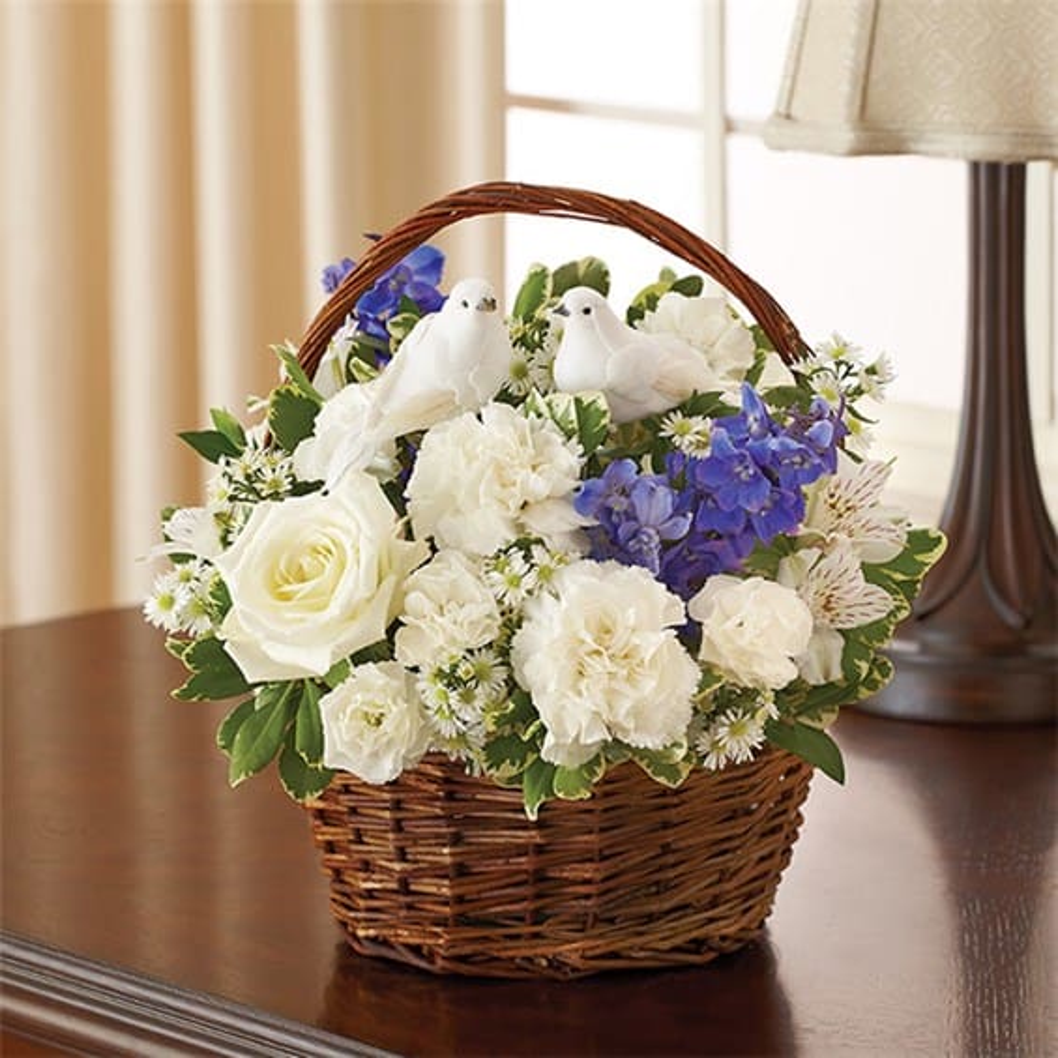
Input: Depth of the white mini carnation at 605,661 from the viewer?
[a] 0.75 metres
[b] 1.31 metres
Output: [b] 1.31 metres
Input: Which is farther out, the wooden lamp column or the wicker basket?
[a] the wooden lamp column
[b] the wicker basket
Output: [a] the wooden lamp column
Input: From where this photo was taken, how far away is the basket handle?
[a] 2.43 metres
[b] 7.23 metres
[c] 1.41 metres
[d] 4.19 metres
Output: [c] 1.41 metres
